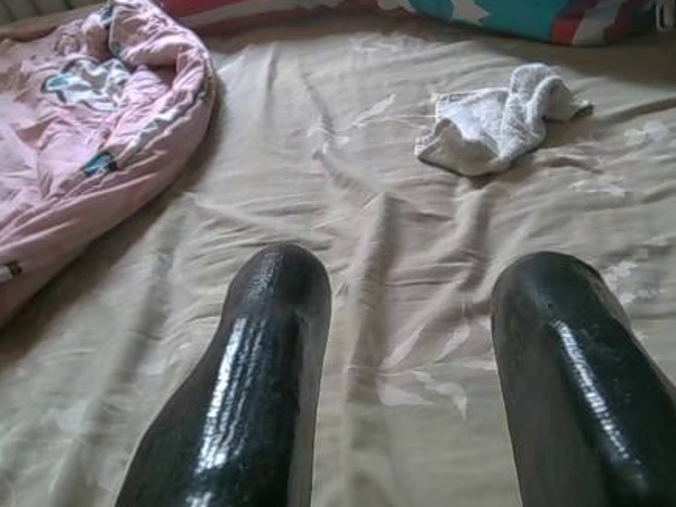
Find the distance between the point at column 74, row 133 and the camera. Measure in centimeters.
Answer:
84.7
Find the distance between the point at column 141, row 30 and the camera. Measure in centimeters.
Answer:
99.1
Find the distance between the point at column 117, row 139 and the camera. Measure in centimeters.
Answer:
73.3
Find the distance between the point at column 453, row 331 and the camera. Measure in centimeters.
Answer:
46.2
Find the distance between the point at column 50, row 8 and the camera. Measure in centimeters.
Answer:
145.6
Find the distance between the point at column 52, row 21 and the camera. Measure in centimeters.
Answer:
135.1
